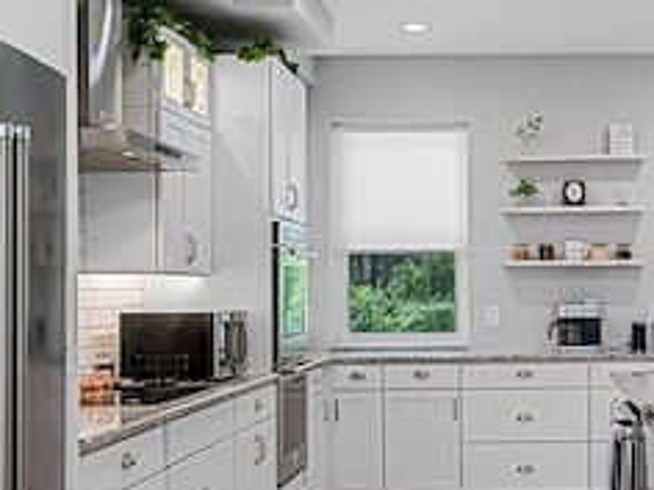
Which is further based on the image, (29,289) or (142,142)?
(142,142)

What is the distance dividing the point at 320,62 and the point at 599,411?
106 inches

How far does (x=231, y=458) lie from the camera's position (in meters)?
5.21

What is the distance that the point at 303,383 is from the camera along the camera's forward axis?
672 cm

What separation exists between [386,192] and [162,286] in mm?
2289

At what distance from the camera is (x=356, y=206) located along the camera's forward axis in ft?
26.8

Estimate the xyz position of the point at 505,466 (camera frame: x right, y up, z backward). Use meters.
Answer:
(1.01, -1.25, -7.42)

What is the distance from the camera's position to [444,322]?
8064 millimetres

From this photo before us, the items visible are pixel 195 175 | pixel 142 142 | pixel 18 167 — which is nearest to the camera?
pixel 18 167

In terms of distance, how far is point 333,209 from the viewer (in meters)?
8.11

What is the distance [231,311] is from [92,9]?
1975 mm

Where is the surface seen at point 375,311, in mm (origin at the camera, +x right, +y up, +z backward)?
(301, -405, -8126)

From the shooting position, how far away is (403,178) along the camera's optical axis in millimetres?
8130

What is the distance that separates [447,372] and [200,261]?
2012 mm

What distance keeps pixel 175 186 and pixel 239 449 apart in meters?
1.11

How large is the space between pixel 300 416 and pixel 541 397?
153 centimetres

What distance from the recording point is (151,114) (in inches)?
200

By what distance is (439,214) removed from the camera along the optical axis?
8087 mm

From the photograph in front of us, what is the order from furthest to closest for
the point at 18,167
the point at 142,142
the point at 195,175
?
the point at 195,175, the point at 142,142, the point at 18,167

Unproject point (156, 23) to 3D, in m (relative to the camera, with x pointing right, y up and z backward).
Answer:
(-0.64, 0.84, -5.15)

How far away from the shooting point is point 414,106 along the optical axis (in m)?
8.06

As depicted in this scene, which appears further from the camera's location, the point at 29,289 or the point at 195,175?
the point at 195,175
